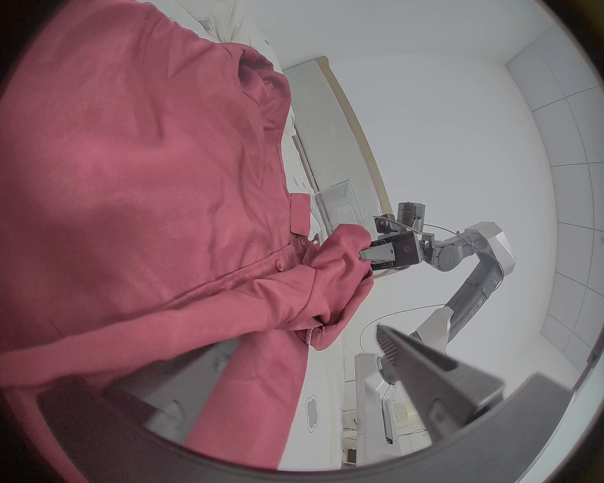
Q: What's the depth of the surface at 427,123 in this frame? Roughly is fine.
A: 82 centimetres
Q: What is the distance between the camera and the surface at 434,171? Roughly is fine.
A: 85 centimetres
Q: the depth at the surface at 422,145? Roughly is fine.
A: 85 centimetres
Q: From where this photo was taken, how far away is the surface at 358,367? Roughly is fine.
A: 35 centimetres
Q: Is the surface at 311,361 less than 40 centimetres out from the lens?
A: yes
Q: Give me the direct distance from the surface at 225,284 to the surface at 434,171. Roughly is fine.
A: 126 centimetres
